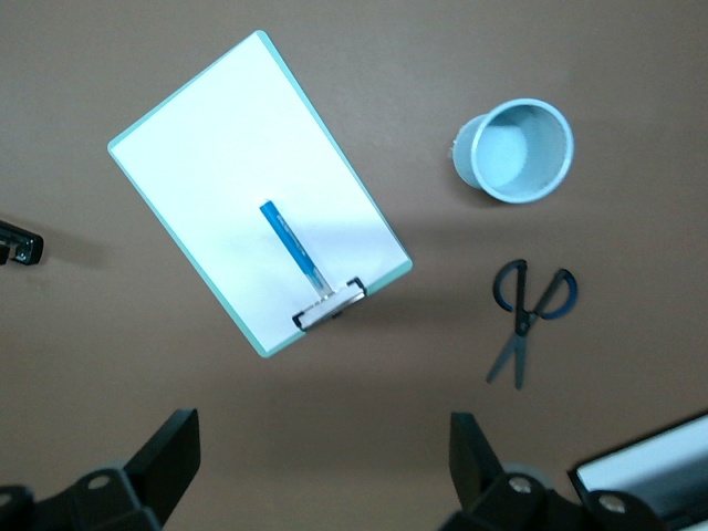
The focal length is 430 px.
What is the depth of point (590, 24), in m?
0.440
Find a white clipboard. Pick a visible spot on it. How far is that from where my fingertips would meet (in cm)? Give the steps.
Where the fingertips would meet: at (328, 423), depth ~ 16.4 cm
White clipboard: at (249, 183), depth ~ 48.7 cm
Ahead = object depth - fingertip depth = 48.7 - 16.4 = 32.3 cm
Right of the fingertips ~ -11.1 cm
Down from the fingertips ~ -15.6 cm
Straight-line distance = sqrt(ahead**2 + right**2 + down**2) = sqrt(32.3**2 + (-11.1)**2 + (-15.6)**2) = 37.5 cm
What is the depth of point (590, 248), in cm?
49.2
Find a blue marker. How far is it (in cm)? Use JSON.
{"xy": [293, 249], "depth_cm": 49.0}
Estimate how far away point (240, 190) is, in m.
0.490
